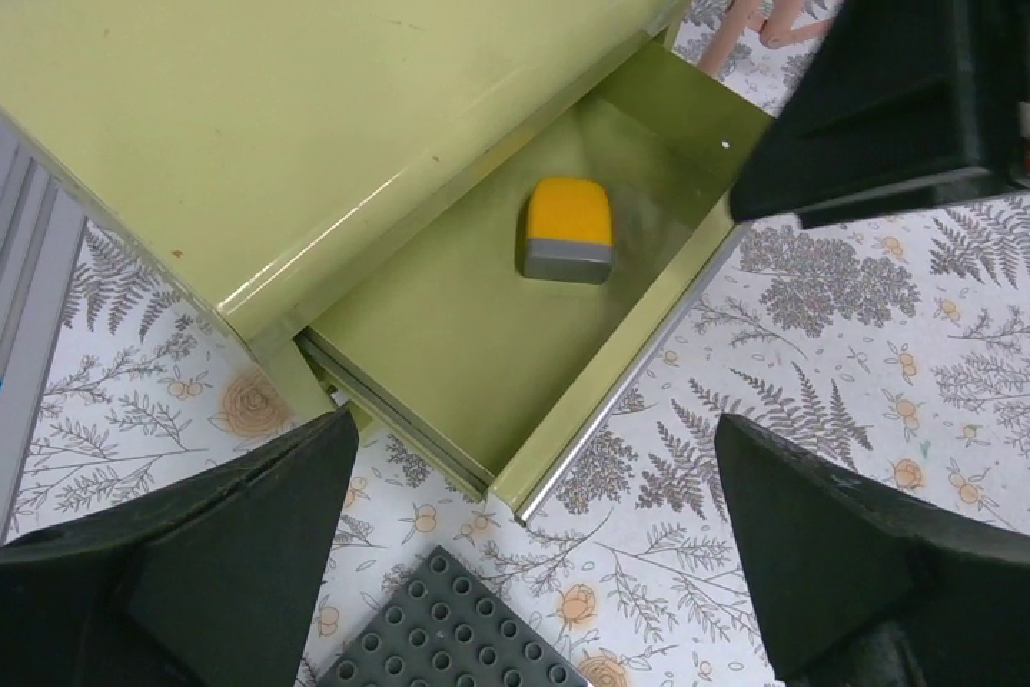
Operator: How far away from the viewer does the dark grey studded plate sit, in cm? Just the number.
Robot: 30.5
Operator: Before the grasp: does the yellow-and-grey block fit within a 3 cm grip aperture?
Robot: No.
